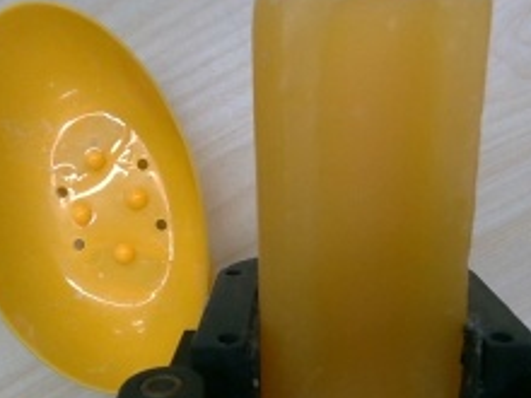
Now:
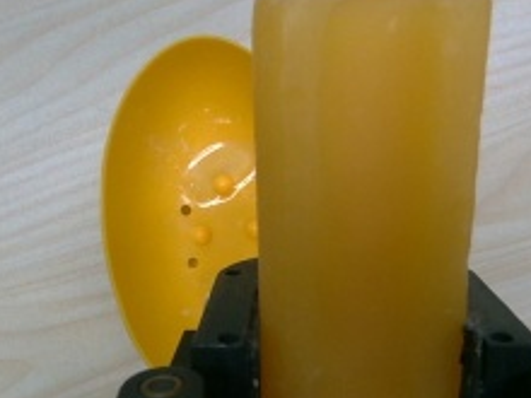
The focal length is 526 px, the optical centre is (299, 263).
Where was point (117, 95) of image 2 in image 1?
out of view
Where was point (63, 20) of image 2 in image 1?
out of view
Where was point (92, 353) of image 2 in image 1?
[6, 358]
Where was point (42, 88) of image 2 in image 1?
out of view
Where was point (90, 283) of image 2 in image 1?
out of view
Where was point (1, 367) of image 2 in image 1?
out of view
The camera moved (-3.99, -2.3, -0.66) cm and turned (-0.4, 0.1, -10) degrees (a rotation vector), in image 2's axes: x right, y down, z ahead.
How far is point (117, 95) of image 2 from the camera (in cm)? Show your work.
Same point in image 1: out of view, so can't triangulate
Depth ≈ 22.2 cm
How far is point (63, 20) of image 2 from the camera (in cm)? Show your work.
Same point in image 1: out of view, so can't triangulate
Depth ≈ 21.8 cm
